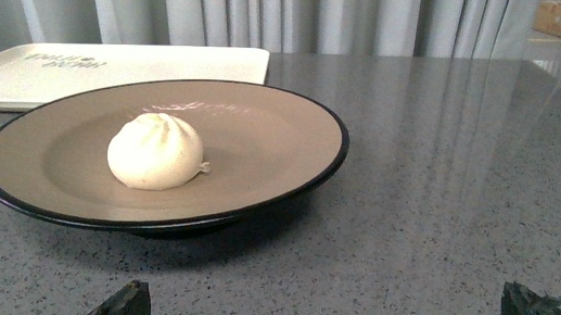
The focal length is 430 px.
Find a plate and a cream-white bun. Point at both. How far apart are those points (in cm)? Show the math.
Plate: at (275, 142), depth: about 31.3 cm
Cream-white bun: at (156, 151), depth: about 24.9 cm
Offset across the image: about 6.8 cm
Depth offset = 31.3 - 24.9 = 6.4 cm
Total distance = sqrt(offset across the image^2 + depth offset^2) = sqrt(6.8^2 + 6.4^2) = 9.3 cm
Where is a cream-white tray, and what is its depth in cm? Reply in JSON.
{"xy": [24, 77], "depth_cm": 55.5}
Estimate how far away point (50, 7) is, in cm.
67.9
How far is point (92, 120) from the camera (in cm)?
31.7
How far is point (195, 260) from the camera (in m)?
0.242
